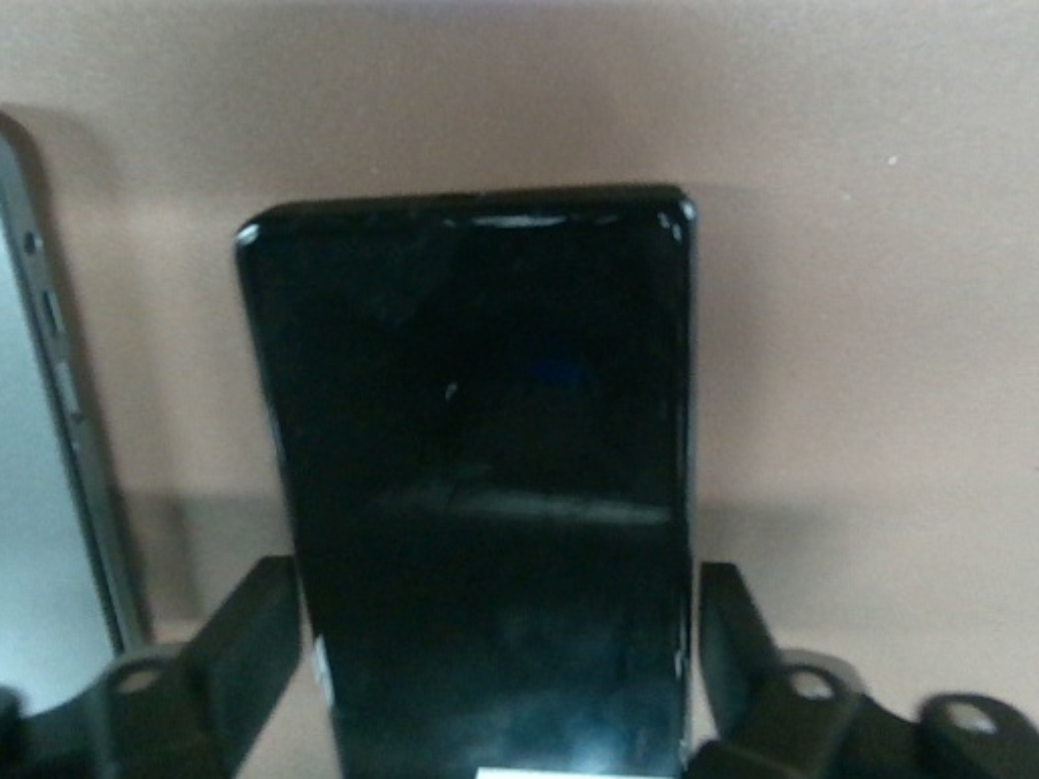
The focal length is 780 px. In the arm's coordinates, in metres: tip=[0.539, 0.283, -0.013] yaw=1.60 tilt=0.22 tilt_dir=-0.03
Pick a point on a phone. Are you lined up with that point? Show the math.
Phone: at (475, 360)
Going straight down, the gripper lands at: (506, 588)
Offset right in the picture ≈ -0.001 m
Offset up in the picture ≈ 0.063 m
Picture right, in the arm's axes = (cos(yaw), sin(yaw)) = (cos(1.60), sin(1.60)) = (-0.029, 1.000)
Picture up, in the arm's axes = (-sin(yaw), cos(yaw)) = (-1.000, -0.029)
Move = offset right * picture right + offset up * picture up = -0.001 * (-0.029, 1.000) + 0.063 * (-1.000, -0.029) = (-0.063, -0.003) m
Target = tip + move = (0.539, 0.283) + (-0.063, -0.003) = (0.476, 0.280) m
Distance to move = sqrt((-0.063)^2 + (-0.003)^2) = 0.063 m
Lined up (within 0.02 m)? 0.063 >= 0.02, so no
